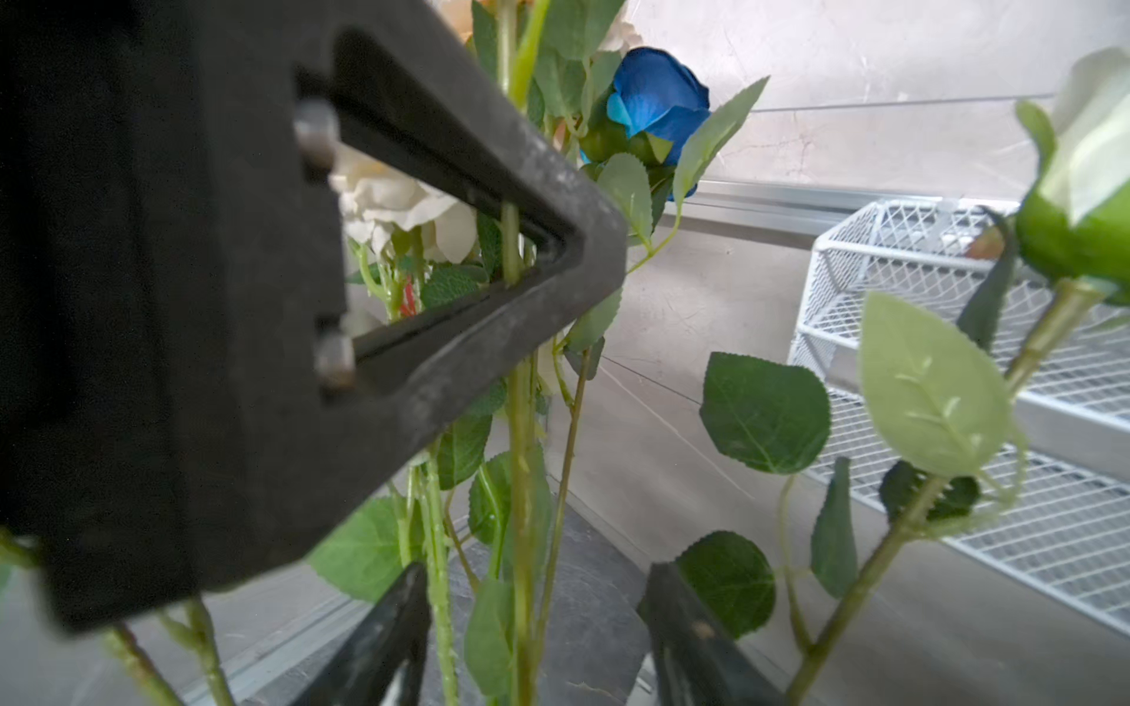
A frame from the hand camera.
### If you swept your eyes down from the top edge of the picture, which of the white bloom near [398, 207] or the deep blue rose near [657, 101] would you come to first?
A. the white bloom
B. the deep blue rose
B.

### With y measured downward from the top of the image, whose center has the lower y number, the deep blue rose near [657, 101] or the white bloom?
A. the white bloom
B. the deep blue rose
B.

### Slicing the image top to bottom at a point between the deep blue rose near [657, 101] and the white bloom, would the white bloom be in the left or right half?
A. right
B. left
B.

